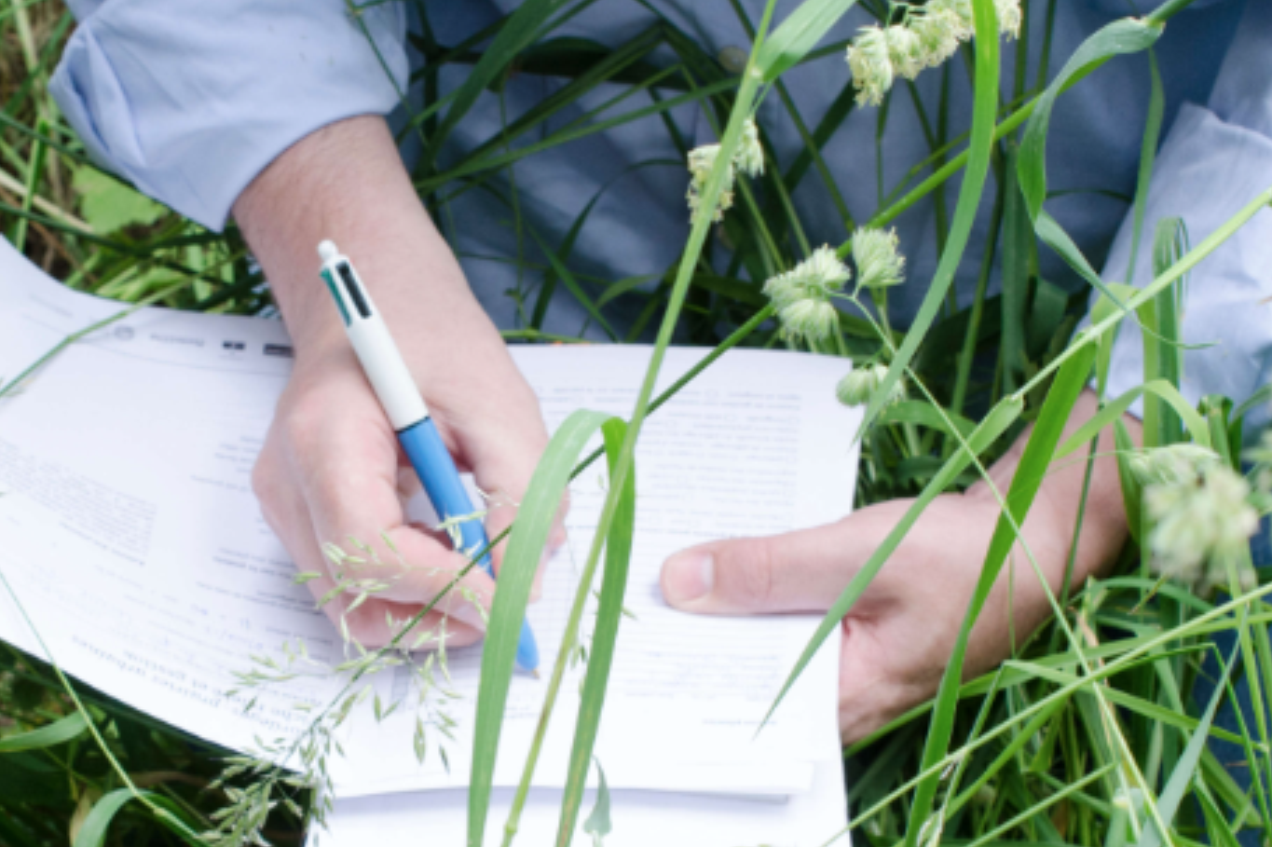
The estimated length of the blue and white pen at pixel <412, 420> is 135 mm.
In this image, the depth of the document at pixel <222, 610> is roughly 416 mm.
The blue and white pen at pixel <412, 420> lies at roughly 405 mm from the camera.
